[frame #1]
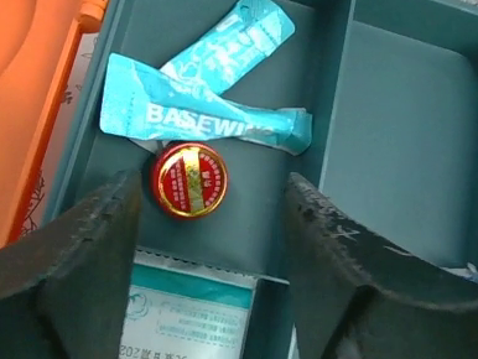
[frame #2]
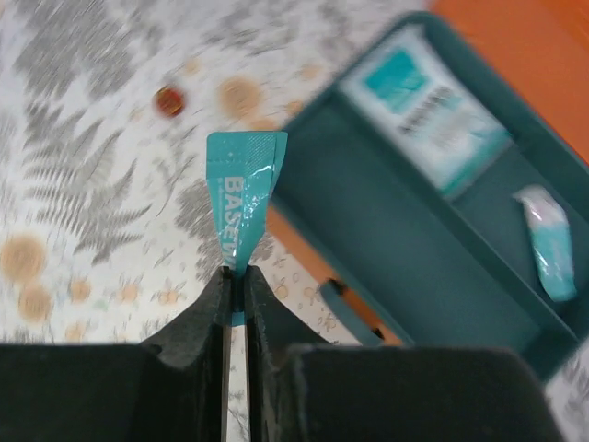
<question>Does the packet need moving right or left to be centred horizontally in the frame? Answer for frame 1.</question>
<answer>right</answer>
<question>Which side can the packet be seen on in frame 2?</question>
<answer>right</answer>
